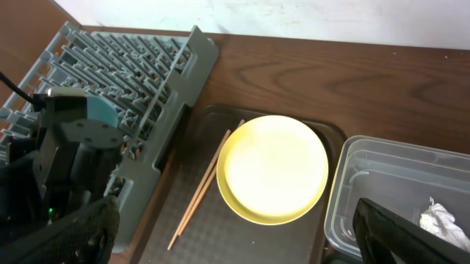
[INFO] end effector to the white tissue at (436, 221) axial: 5.9 inches
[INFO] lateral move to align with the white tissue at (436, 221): Right by 9.9 inches
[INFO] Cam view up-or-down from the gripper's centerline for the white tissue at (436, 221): Down
